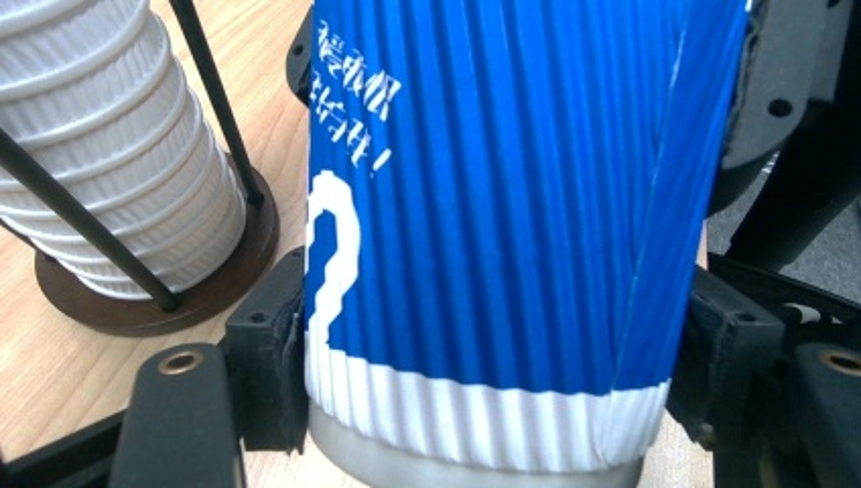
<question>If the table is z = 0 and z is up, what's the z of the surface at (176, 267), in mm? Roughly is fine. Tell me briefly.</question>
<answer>Measured up from the table, the surface at (176, 267) is at 29 millimeters.</answer>
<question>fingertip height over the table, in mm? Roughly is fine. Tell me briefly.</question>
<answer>The fingertips are 94 millimeters off the table.</answer>
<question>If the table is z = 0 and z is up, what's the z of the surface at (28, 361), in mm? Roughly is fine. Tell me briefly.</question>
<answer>Relative to the table, the height of the surface at (28, 361) is 0 millimeters.</answer>
